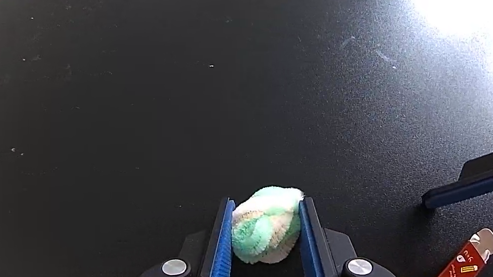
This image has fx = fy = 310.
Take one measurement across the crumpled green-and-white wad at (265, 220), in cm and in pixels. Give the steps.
Real span ≈ 3.1 cm
Opposite edges: (263, 263), (268, 186)
Apparent span = √((268 - 263)² + (263 - 186)²) = 77 px
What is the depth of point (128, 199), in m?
0.128
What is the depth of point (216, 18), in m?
0.185
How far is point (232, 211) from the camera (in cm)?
11.5
